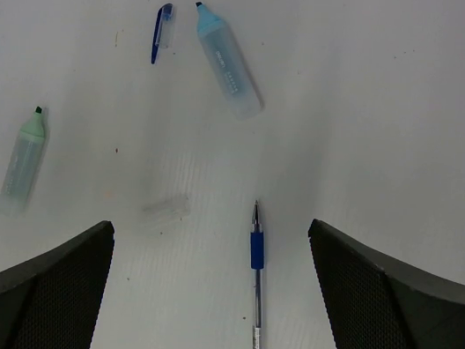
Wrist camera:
Which of the green highlighter at pixel (22, 160) or the small blue clip cap at pixel (161, 32) would a wiper moving downward from the image's top border reach sooner? Format: JSON
=> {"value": "the small blue clip cap"}
Imagine a barrier running down the left edge of the frame. Which would be nearer to it sideways, the light blue highlighter at pixel (228, 58) or the green highlighter at pixel (22, 160)? Format: JSON
=> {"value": "the green highlighter"}
Suppose the green highlighter at pixel (22, 160) gets carried past the small blue clip cap at pixel (161, 32) to its far side. Would it go right or left across the image? Format: JSON
=> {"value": "right"}
